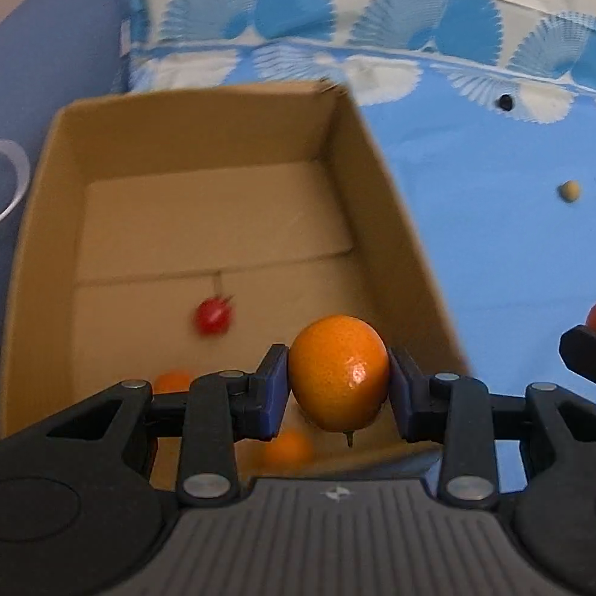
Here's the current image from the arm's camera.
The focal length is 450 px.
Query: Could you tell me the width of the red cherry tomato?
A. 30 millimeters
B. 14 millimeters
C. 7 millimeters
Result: A. 30 millimeters
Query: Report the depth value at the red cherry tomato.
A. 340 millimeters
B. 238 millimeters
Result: A. 340 millimeters
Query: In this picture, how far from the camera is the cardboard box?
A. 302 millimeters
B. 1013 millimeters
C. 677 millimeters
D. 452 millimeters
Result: D. 452 millimeters
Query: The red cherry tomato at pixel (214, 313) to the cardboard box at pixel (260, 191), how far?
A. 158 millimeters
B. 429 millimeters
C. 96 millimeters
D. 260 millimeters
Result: A. 158 millimeters
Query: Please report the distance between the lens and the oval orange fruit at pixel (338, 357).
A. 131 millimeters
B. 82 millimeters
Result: A. 131 millimeters
